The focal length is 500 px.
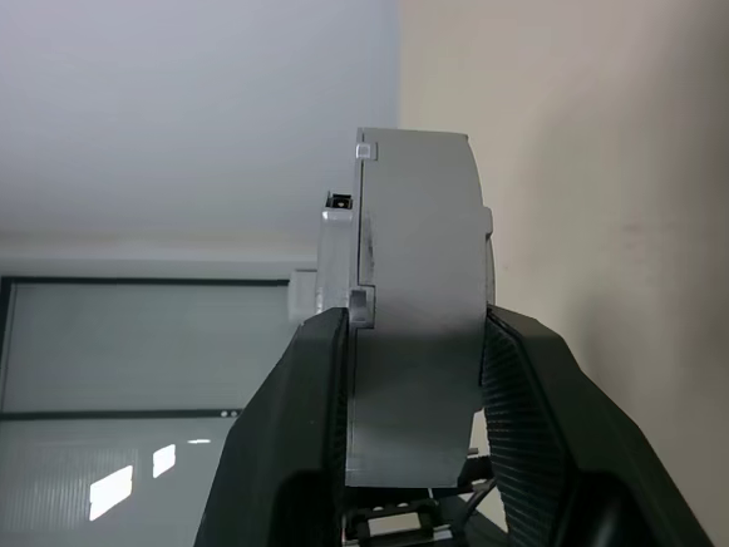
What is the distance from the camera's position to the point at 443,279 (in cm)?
9.0

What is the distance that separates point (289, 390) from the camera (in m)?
0.068

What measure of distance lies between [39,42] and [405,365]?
0.984 m

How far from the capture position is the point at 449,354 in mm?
91

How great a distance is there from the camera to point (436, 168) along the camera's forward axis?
104 millimetres

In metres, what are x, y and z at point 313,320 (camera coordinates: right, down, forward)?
(-0.009, 0.008, 0.082)

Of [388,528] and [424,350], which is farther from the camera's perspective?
[388,528]

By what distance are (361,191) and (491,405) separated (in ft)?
0.154

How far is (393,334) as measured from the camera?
0.089m

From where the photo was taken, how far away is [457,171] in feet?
0.339

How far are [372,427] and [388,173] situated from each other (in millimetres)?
51

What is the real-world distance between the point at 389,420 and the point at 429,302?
0.024 metres

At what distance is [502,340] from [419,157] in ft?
0.147

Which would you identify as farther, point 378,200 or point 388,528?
point 388,528

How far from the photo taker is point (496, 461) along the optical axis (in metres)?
0.085

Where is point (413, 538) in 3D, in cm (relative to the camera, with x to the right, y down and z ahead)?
(1.7, 9.4, 17.6)

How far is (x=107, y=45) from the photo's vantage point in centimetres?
80.5

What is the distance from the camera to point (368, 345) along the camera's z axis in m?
0.089

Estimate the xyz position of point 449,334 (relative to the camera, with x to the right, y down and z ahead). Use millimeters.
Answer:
(15, 11, 90)
